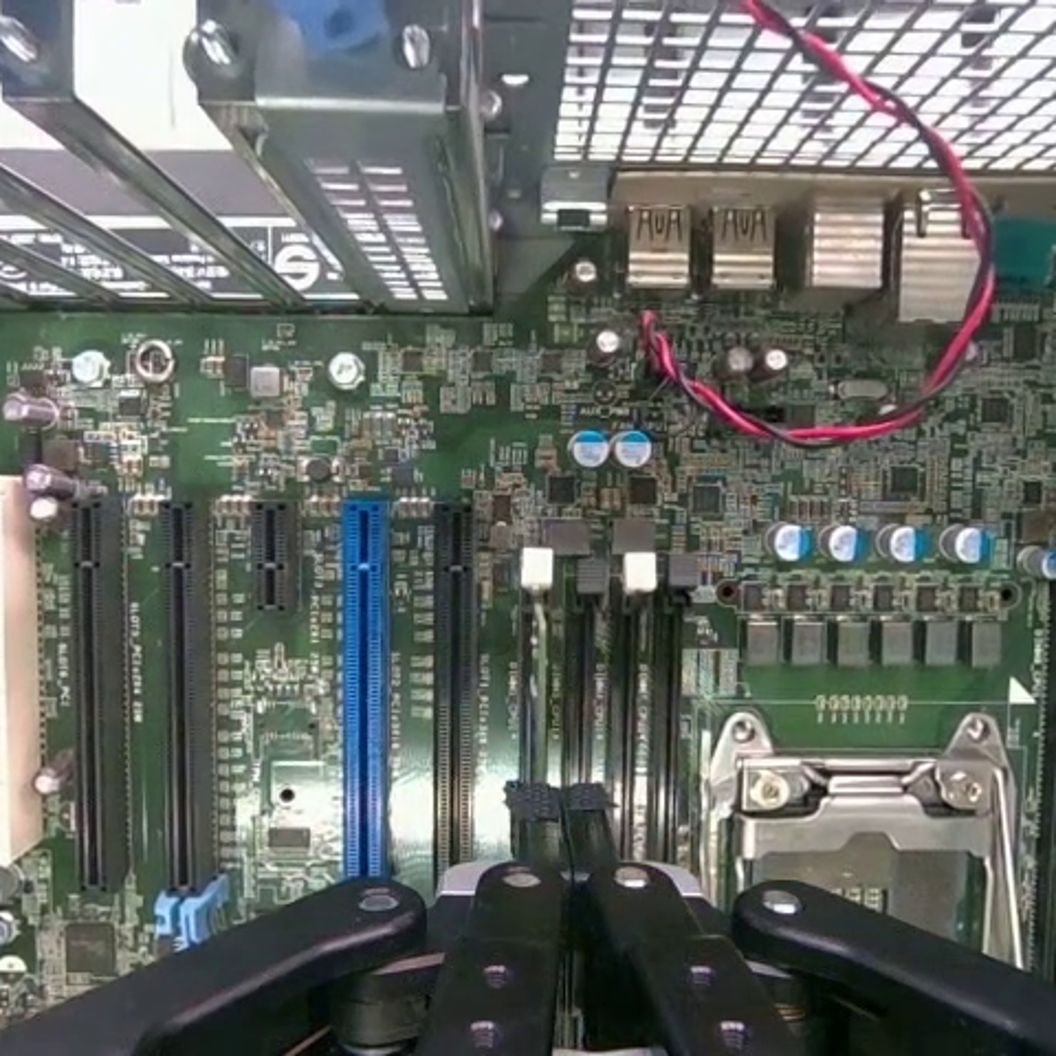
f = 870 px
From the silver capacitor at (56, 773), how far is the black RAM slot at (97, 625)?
roughly 0.034m
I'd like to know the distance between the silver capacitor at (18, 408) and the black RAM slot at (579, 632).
roughly 0.132m
